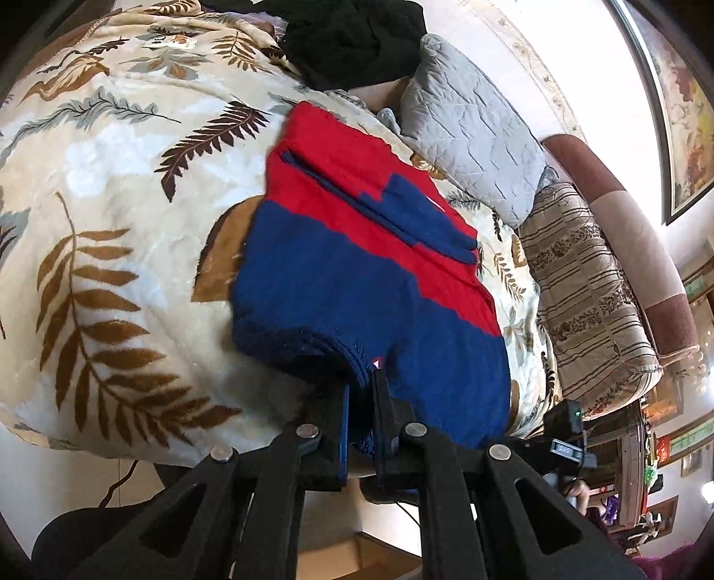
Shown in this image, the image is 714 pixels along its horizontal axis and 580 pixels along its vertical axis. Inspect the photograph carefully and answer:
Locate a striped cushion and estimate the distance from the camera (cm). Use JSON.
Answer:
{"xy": [580, 290], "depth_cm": 61.4}

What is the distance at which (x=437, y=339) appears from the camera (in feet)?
0.935

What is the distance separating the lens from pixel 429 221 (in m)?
0.371

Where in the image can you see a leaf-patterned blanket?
[111, 222]

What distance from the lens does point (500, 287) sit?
54.3 cm

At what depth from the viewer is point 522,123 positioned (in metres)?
0.584

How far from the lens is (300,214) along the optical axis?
0.773ft

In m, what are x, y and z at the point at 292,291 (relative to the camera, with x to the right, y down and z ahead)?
(-0.047, -0.012, 0.201)

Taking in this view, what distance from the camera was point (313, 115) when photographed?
0.313 meters

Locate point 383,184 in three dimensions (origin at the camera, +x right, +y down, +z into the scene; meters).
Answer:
(0.036, -0.158, 0.326)

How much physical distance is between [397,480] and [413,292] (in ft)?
0.819

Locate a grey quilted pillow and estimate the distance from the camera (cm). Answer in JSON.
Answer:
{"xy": [469, 133], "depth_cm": 53.0}

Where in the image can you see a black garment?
(352, 40)

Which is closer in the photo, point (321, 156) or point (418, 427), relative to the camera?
point (418, 427)

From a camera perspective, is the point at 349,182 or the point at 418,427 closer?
the point at 418,427

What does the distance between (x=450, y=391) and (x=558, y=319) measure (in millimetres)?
654

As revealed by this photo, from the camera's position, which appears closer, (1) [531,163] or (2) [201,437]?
(2) [201,437]

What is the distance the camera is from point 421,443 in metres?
0.071

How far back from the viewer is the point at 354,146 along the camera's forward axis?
33.9 cm

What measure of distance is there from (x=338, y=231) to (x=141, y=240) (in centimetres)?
17.9

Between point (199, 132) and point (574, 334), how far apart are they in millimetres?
926
